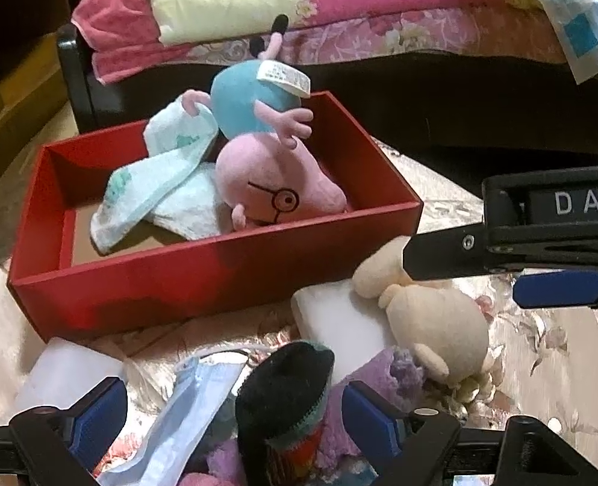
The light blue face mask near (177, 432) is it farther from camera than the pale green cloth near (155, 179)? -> no
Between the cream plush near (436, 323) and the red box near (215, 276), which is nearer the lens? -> Between the red box near (215, 276) and the cream plush near (436, 323), the one more in the foreground is the cream plush.
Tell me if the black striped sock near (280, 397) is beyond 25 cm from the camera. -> no
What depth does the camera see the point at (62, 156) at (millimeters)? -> The z-distance from the camera to the point at (62, 156) is 380 mm.
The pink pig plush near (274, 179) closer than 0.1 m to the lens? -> no
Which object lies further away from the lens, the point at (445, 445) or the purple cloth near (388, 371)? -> Between the point at (445, 445) and the purple cloth near (388, 371), the object deeper in the scene is the purple cloth near (388, 371).
